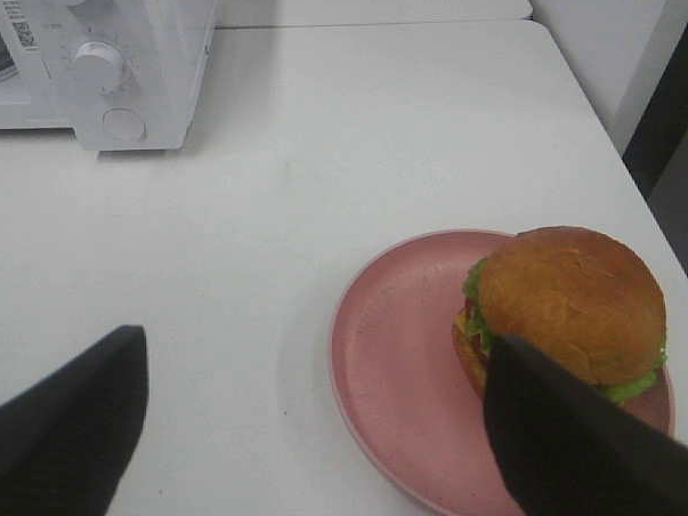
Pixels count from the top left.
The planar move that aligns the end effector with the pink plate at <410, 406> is 59mm to the right and 166mm down.
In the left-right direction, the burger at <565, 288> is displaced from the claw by 132mm to the right.
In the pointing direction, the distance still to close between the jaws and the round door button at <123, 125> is 403mm.
